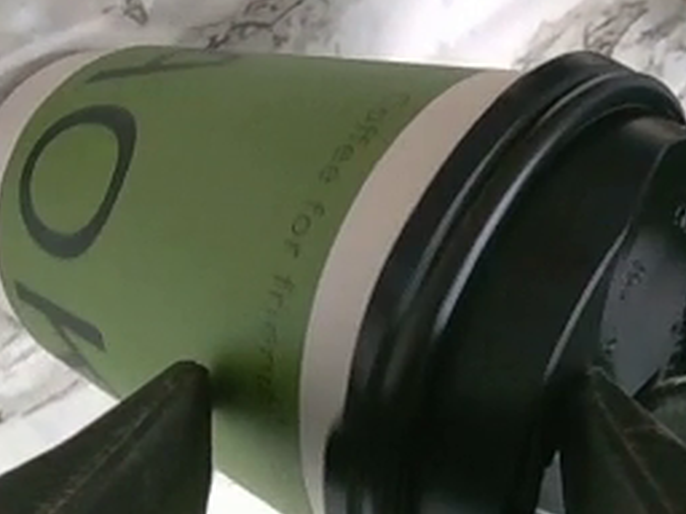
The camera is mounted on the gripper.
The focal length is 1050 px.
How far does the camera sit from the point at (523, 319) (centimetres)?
13

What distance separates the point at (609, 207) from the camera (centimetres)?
13

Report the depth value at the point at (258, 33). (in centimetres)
25

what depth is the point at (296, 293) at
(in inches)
5

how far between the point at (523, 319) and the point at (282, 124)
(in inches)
2

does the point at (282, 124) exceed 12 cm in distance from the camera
yep

